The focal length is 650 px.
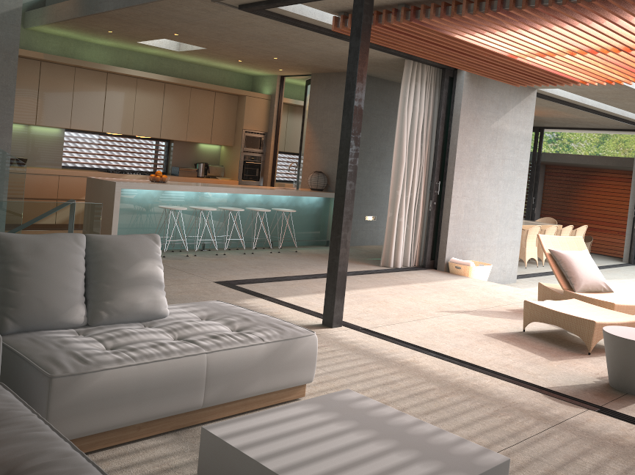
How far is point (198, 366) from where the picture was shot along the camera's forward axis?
127 inches

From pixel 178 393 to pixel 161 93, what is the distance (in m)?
8.43

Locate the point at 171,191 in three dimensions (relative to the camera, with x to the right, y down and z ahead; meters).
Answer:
(-1.98, -0.62, 8.74)

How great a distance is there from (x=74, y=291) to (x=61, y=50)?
7.66 m

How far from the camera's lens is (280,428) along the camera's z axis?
2.80 meters

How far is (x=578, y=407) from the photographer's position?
421 centimetres

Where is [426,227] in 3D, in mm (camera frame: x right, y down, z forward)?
(1607, -152, 9655)

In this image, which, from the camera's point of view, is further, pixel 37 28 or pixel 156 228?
pixel 37 28

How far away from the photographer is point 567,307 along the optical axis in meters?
6.19

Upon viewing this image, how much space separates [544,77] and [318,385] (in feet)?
19.9

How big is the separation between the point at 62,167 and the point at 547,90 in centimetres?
816

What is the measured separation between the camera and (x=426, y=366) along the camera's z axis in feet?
15.5

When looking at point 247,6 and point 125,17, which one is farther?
point 125,17

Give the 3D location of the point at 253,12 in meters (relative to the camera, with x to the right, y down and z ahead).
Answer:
(-0.68, -2.40, 6.73)

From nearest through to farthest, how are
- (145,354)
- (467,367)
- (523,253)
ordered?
1. (145,354)
2. (467,367)
3. (523,253)

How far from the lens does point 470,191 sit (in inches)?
382

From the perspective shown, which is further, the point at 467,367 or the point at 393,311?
the point at 393,311

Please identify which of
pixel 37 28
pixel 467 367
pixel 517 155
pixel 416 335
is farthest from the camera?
pixel 517 155

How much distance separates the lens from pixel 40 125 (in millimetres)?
9511

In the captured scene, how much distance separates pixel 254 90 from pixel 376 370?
29.4 feet

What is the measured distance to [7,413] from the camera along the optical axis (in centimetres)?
228

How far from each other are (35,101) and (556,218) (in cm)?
1713

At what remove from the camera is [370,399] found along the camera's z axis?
325 cm
